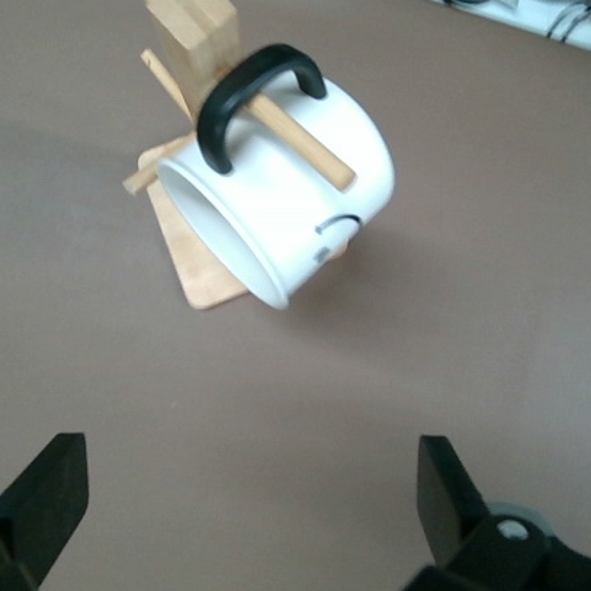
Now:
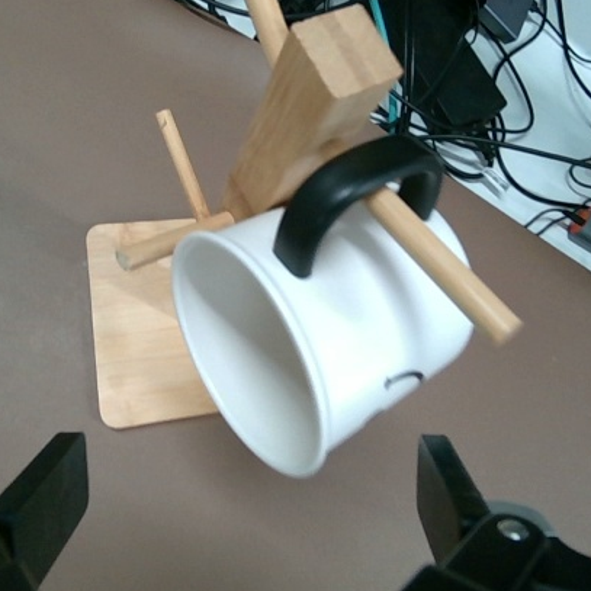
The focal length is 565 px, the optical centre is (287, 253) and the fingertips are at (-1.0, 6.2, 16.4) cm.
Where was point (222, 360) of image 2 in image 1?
[228, 244]
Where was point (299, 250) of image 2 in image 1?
[214, 155]
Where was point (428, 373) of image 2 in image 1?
[364, 212]
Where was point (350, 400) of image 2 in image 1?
[292, 251]
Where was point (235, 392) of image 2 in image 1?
[244, 265]
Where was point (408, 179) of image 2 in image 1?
[294, 74]
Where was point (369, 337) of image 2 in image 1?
[291, 201]
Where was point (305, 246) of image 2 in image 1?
[216, 151]
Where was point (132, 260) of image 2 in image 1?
[134, 188]
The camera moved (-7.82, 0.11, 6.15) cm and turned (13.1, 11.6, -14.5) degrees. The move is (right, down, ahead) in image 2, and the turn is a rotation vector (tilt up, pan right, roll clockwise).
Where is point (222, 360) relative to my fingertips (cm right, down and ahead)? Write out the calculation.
Same point in image 1: (228, 244)
Lens distortion: small
Without the rotation = (228, 244) rotated by (-13.1, -11.6, 14.5) degrees = (94, 346)
Parallax in x = 94 − 222 = -128 px
Pixels from centre = 94 − 287 = -193 px
Depth = (focal length × move right − pixels from centre × move ahead) ÷ parallax = (565 × (-7.82) − (-193) × 6.15) ÷ (-128) = (-4418.3 − (-1186.95)) ÷ (-128) = -3231.35 ÷ (-128) = 25.2 cm
Right of the camera = (x − centre x) × depth ÷ focal length = (222 − 287) × 25.2 ÷ 565 = -2.9 cm
Down from the camera = (y − centre y) × depth ÷ focal length = (360 − 253) × 25.2 ÷ 565 = 4.8 cm
Offset = (right, down, depth) − fingertips = (-2.9, 4.8, 25.2) − (-1.0, 6.2, 16.4) = (-1.9, -1.4, 8.8) cm
Between the fingers? no
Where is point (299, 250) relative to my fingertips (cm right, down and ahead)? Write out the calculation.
Same point in image 1: (214, 155)
Lens distortion: small
Without the rotation = (214, 155) rotated by (-13.1, -11.6, 14.5) degrees = (108, 252)
Parallax in x = 108 − 299 = -191 px
Pixels from centre = 108 − 287 = -179 px
Depth = (focal length × move right − pixels from centre × move ahead) ÷ parallax = (565 × (-7.82) − (-179) × 6.15) ÷ (-191) = (-4418.3 − (-1100.85)) ÷ (-191) = -3317.45 ÷ (-191) = 17.4 cm
Right of the camera = (x − centre x) × depth ÷ focal length = (299 − 287) × 17.4 ÷ 565 = 0.4 cm
Down from the camera = (y − centre y) × depth ÷ focal length = (250 − 253) × 17.4 ÷ 565 = -0.1 cm
Offset = (right, down, depth) − fingertips = (0.4, -0.1, 17.4) − (-1.0, 6.2, 16.4) = (1.4, -6.3, 1.0) cm
Between the fingers? no
